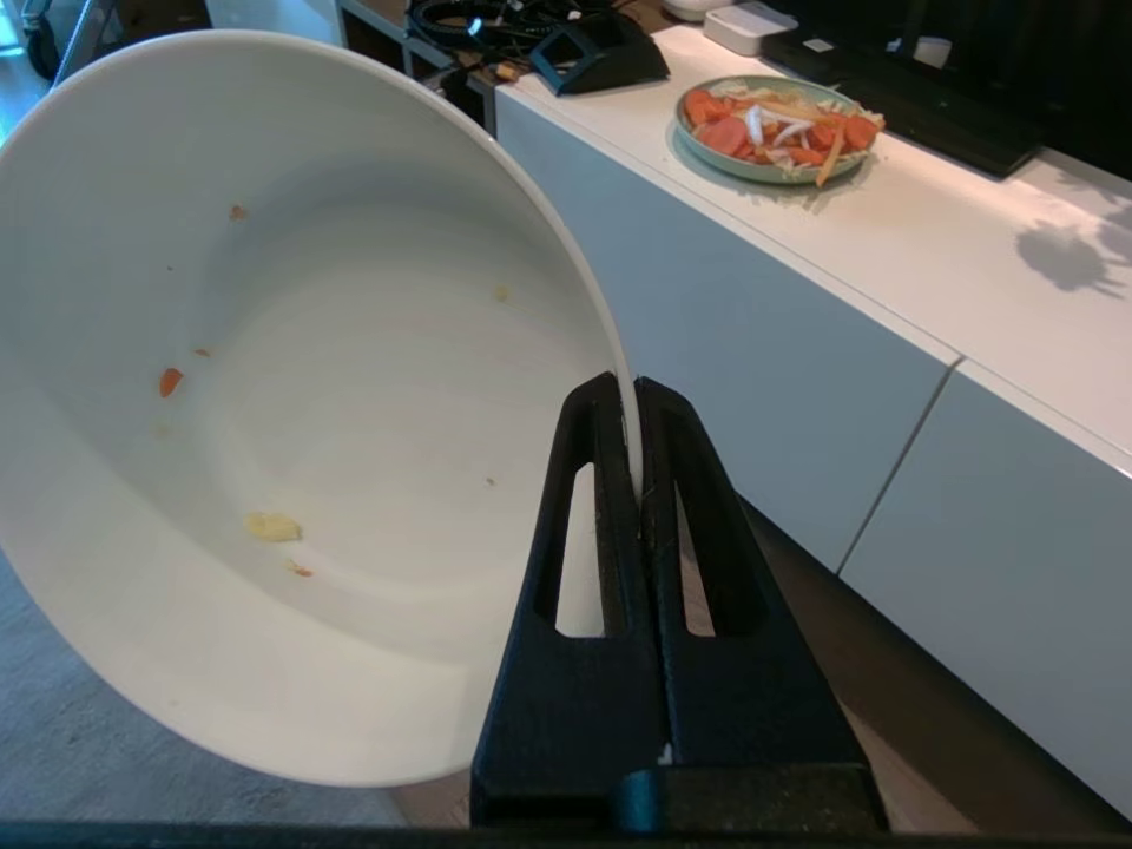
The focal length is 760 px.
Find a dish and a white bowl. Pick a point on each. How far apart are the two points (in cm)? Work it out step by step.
Dish: pixel (781, 131), depth ≈ 69.2 cm
White bowl: pixel (247, 204), depth ≈ 15.0 cm
Gap across the image ≈ 34.7 cm
Depth gap = 69.2 - 15.0 = 54.2 cm
Distance = sqrt(gap across the image^2 + depth gap^2) = sqrt(34.7^2 + 54.2^2) = 64.4 cm
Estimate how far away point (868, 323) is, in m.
0.60
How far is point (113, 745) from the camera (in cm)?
75.5
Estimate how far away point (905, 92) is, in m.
0.81
